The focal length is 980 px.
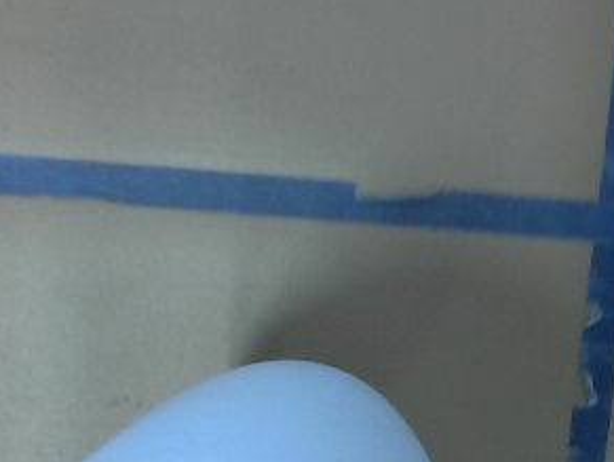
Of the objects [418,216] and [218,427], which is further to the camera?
[418,216]

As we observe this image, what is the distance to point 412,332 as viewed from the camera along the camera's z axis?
10.08 inches

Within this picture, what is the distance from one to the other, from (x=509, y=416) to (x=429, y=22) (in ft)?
0.345

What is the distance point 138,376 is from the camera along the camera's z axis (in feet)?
0.868

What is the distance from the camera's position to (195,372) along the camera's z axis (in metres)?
0.263

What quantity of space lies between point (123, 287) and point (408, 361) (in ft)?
0.255

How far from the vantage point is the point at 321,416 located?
0.571 feet

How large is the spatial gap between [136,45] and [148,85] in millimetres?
10

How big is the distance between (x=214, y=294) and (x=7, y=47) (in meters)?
0.081

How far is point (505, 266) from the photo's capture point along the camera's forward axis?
252 millimetres

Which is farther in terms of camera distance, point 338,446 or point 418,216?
point 418,216

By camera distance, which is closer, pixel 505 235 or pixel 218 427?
pixel 218 427

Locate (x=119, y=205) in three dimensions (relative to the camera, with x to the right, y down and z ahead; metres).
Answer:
(-0.049, -0.006, 0.261)

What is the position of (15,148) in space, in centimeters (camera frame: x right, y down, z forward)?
(-7.5, -2.1, 26.2)

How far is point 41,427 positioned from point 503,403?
0.125 meters

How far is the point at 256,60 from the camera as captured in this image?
253 mm

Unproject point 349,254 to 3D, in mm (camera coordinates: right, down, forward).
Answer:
(11, 6, 256)

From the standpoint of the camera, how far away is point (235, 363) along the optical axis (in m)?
0.262

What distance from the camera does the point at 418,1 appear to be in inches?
9.75

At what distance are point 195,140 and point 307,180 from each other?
0.100 feet

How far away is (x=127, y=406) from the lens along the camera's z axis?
26.6cm
